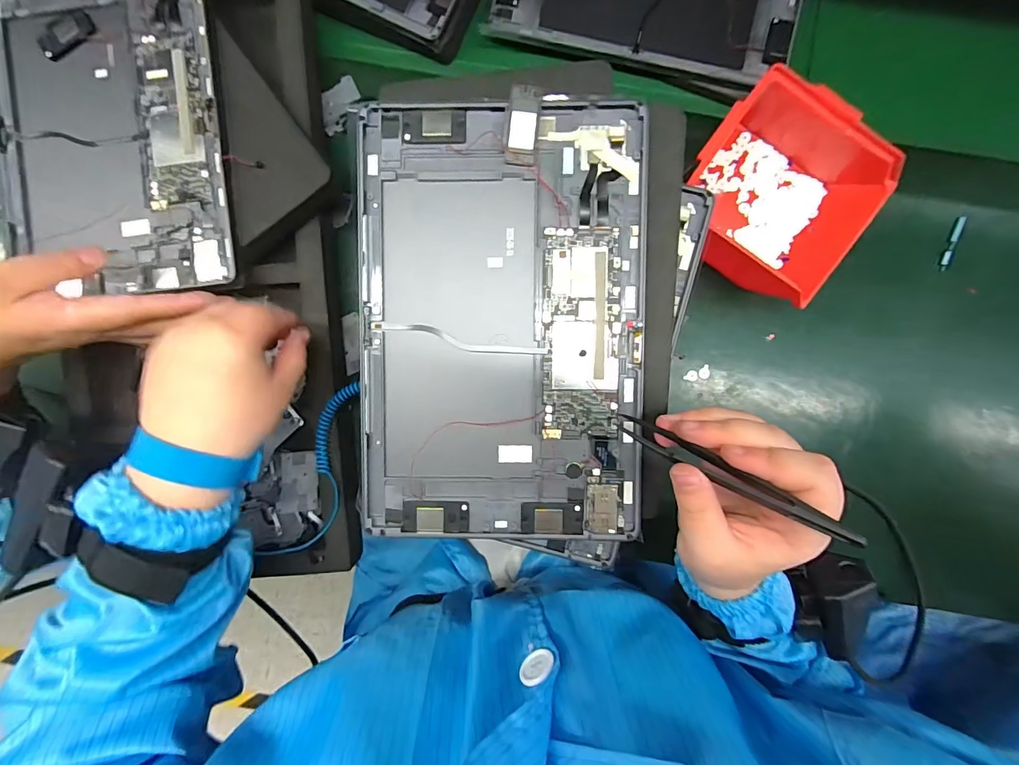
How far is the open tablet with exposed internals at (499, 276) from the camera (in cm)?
25.9
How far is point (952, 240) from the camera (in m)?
0.37
